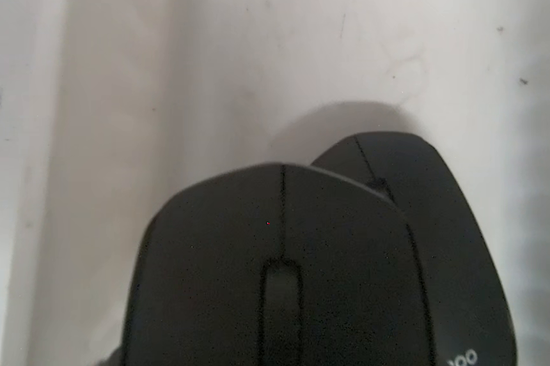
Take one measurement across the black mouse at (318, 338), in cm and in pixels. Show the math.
Real size ≈ 5.3 cm
Endpoints: (123, 339), (431, 338)
Apparent size = sqrt((431 - 123)^2 + (339 - 338)^2) = 308 px
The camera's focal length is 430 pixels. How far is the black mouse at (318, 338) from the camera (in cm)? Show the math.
Depth = focal length * real size / apparent size = 430 * 5.3 / 308 = 7.4 cm
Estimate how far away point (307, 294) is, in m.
0.074
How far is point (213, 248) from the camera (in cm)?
7.6
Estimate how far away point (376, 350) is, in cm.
7.3
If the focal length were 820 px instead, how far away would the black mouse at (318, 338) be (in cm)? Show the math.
Depth = focal length * real size / apparent size = 820 * 5.3 / 308 = 14.1 cm
